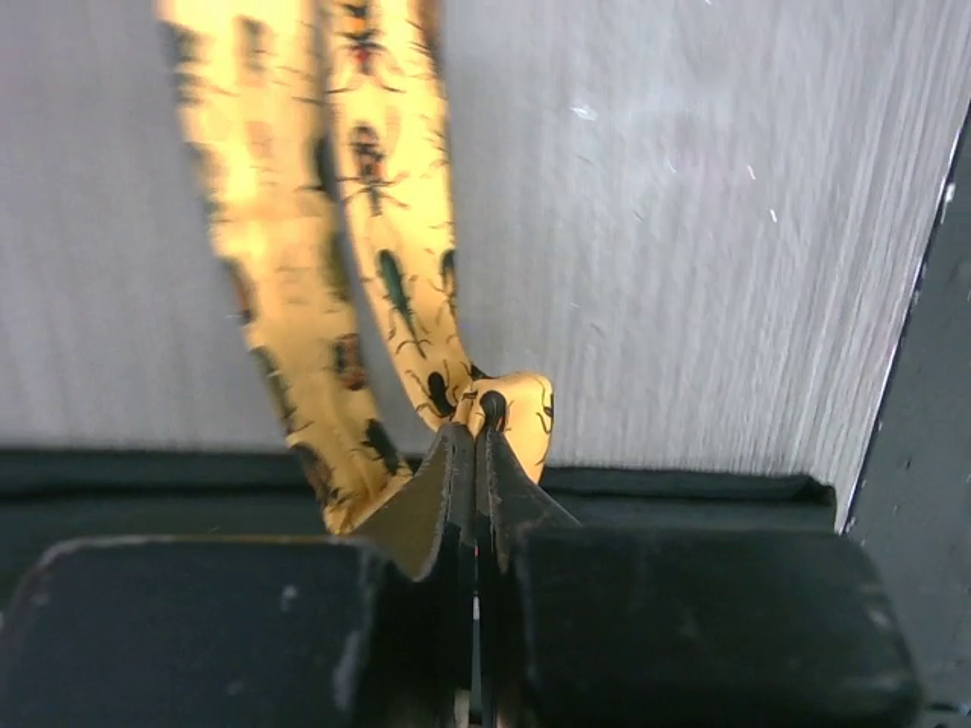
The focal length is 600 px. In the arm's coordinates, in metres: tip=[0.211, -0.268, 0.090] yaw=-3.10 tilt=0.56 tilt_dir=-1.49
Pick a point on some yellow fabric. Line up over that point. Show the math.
Yellow fabric: pixel (258, 94)
Where the gripper would land: (480, 351)
Offset right in the picture: about -0.068 m
Offset up in the picture: about 0.087 m
Picture right, in the arm's axes = (cos(yaw), sin(yaw)) = (cos(-3.10), sin(-3.10)) = (-0.999, -0.042)
Picture up, in the arm's axes = (-sin(yaw), cos(yaw)) = (0.042, -0.999)
Move = offset right * picture right + offset up * picture up = -0.068 * (-0.999, -0.042) + 0.087 * (0.042, -0.999) = (0.072, -0.084) m
Target = tip + move = (0.211, -0.268) + (0.072, -0.084) = (0.283, -0.352) m
Distance to move = sqrt(0.072^2 + (-0.084)^2) = 0.111 m
Lined up before the move (within 0.02 m)? 0.111 >= 0.02, so no
